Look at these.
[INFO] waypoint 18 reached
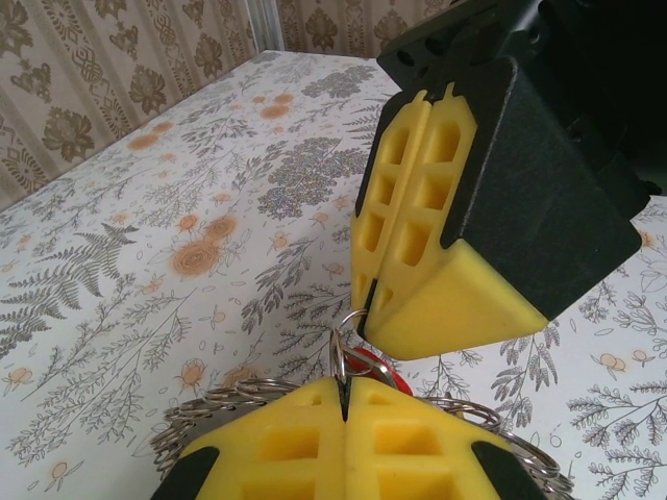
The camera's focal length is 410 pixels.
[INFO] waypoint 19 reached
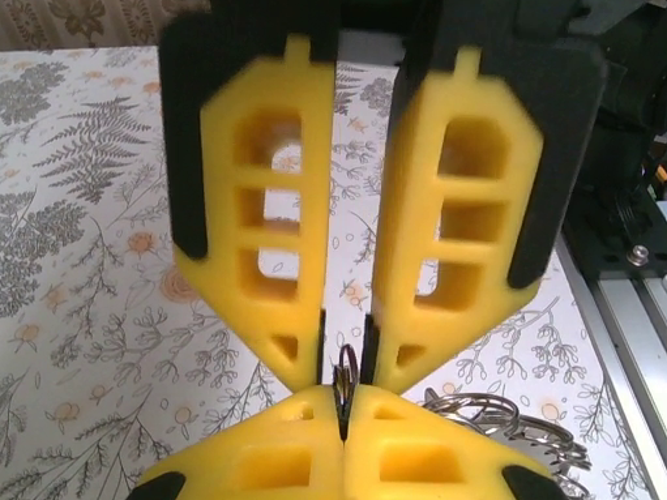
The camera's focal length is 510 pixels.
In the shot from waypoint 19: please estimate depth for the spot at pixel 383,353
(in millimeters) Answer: 93
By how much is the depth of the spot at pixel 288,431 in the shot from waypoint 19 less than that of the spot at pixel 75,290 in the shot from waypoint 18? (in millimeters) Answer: 278
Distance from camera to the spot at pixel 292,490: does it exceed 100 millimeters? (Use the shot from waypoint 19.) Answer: No
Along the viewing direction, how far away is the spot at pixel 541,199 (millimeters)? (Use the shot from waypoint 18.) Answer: 83
